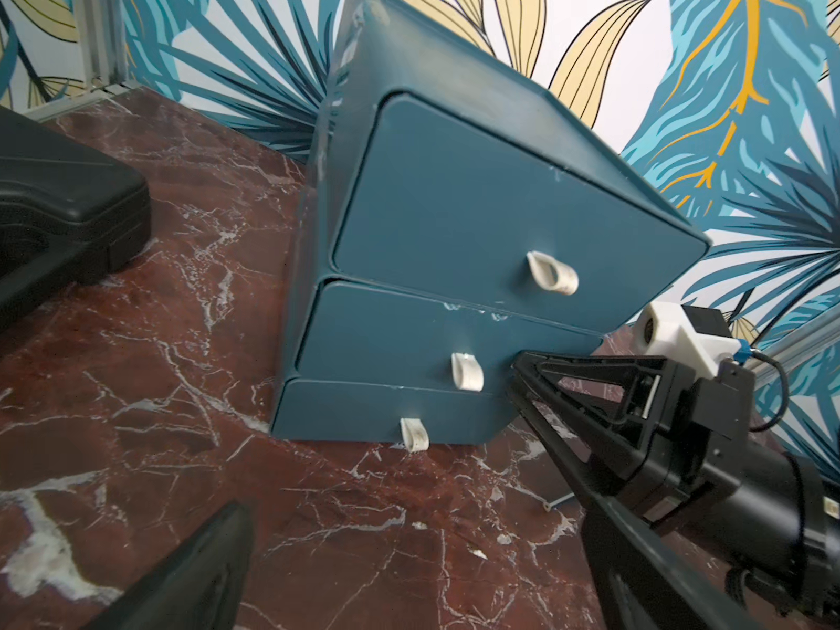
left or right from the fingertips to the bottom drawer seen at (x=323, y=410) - Left
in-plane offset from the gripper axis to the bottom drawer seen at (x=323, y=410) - Left: 60mm, down: 62mm
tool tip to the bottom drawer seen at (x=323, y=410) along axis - 109mm
